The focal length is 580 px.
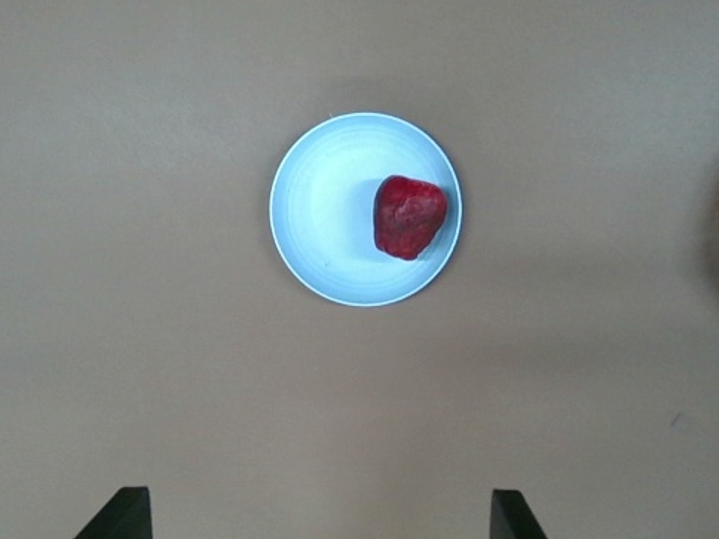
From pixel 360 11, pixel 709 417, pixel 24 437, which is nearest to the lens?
pixel 360 11

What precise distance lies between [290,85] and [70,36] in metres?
0.237

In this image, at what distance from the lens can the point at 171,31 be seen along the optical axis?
0.610 metres

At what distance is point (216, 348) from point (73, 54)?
0.348 metres

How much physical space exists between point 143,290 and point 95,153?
0.513 ft

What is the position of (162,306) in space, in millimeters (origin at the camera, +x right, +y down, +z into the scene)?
(-224, 43, 653)

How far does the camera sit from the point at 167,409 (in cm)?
67.1

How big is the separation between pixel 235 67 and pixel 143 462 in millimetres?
469

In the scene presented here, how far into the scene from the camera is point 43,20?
24.16 inches

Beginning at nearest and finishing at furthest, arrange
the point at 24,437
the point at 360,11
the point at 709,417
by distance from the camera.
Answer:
the point at 360,11, the point at 709,417, the point at 24,437

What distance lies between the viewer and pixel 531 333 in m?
0.638

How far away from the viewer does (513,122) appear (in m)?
0.607

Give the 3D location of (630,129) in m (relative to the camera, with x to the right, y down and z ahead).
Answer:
(0.280, -0.144, 0.603)

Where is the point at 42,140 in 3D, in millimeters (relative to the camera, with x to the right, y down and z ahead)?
(-346, -140, 631)

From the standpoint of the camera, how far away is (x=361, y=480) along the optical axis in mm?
673

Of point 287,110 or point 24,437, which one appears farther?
point 24,437

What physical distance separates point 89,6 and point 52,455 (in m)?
0.515

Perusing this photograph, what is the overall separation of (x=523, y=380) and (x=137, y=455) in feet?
1.533

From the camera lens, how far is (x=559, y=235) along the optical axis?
2.039ft

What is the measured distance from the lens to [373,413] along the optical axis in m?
0.660

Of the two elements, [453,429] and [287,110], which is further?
[453,429]

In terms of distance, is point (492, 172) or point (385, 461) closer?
point (492, 172)

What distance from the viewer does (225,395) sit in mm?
665
